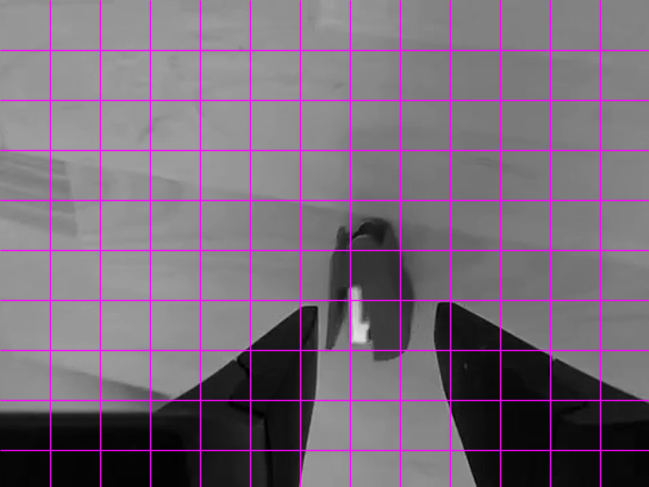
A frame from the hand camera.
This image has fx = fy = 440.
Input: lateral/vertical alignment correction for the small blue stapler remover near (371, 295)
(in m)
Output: 0.000 m left; 0.002 m up.
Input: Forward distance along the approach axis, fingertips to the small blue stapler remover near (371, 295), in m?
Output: 0.009 m.
